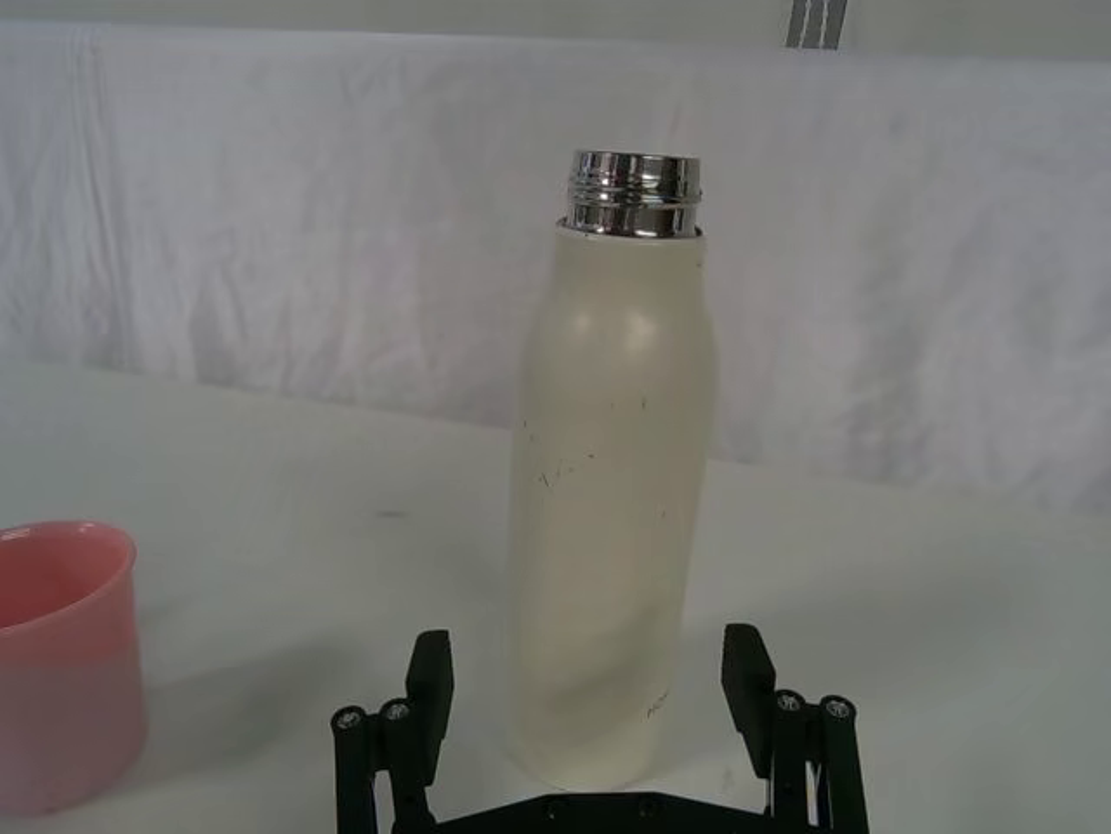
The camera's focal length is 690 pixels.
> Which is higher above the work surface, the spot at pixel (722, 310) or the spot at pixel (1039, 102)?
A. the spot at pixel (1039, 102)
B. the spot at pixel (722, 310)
A. the spot at pixel (1039, 102)
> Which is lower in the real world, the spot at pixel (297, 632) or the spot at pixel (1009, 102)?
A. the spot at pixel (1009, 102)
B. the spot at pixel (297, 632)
B. the spot at pixel (297, 632)
